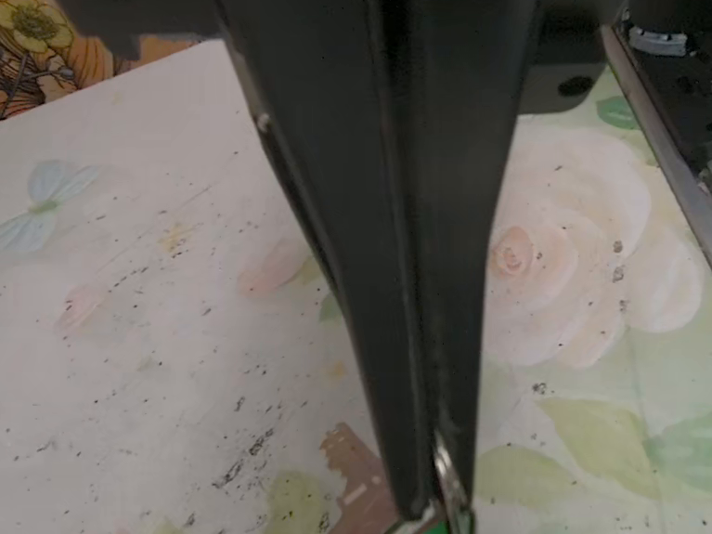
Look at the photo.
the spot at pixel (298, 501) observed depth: 26cm
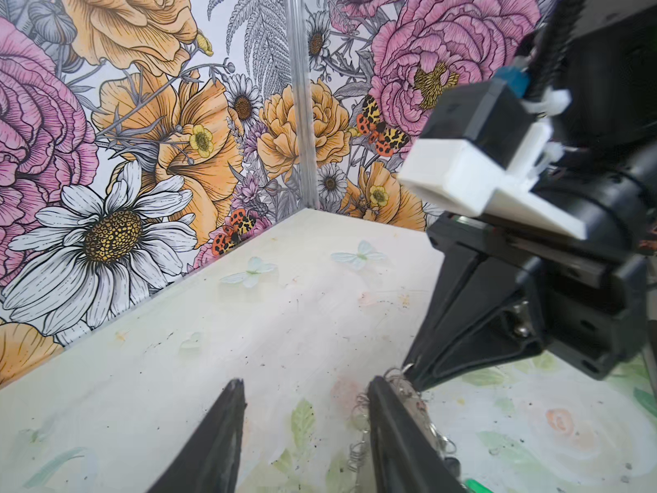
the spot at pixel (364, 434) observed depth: 31cm
